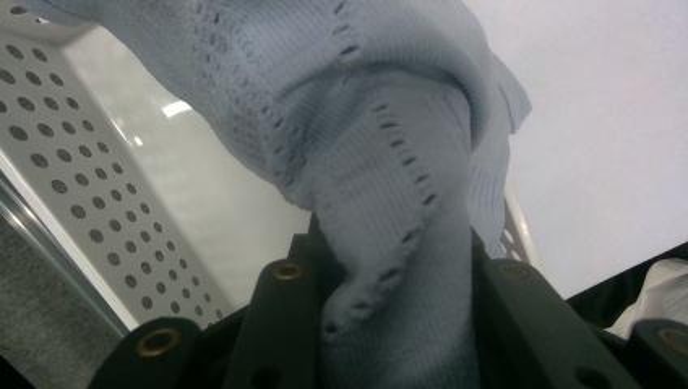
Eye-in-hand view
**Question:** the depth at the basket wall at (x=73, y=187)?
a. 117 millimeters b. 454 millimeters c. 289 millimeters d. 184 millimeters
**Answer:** d

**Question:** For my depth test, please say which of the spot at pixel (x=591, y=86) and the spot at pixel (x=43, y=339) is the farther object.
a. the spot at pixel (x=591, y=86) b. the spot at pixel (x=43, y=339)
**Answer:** b

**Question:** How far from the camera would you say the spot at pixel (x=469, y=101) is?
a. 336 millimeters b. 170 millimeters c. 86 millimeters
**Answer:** c

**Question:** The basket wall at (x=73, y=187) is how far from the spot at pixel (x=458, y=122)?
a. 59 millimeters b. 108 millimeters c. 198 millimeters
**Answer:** c

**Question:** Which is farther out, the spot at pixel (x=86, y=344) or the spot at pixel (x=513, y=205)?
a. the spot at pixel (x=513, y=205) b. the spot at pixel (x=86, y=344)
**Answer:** b

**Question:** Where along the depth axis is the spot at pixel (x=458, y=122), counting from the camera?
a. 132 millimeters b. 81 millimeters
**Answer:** b

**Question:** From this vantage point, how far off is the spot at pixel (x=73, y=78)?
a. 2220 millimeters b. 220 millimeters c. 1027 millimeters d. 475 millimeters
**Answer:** b

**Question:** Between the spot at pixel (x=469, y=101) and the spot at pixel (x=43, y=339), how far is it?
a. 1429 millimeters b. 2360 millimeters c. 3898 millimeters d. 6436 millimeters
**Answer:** a

